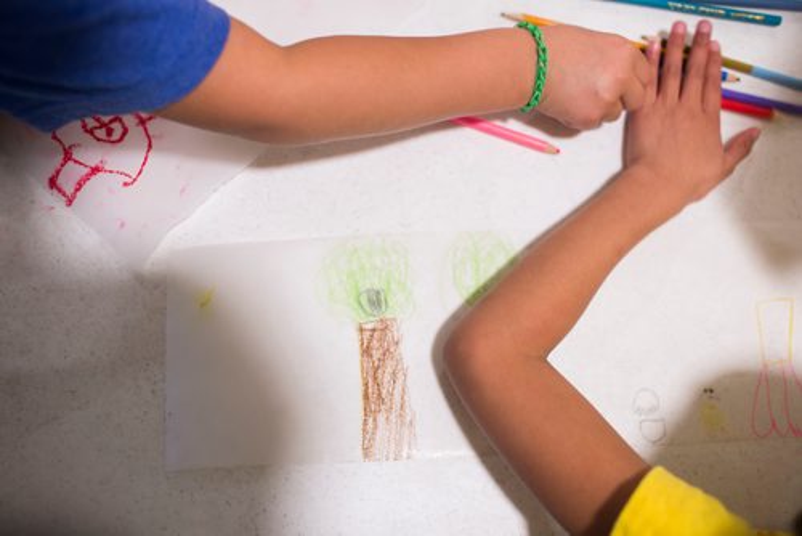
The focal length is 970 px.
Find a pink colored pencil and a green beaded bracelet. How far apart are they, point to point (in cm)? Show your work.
Pink colored pencil: at (507, 134), depth ≈ 73.1 cm
Green beaded bracelet: at (539, 64), depth ≈ 69.8 cm
Gap in the image plane ≈ 4.9 cm
Depth gap = 73.1 - 69.8 = 3.3 cm
Distance = √(gap in the image plane² + depth gap²) = √(4.9² + 3.3²) = 5.9 cm
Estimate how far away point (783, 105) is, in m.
0.739
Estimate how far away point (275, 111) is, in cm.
63.7
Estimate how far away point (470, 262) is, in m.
0.709
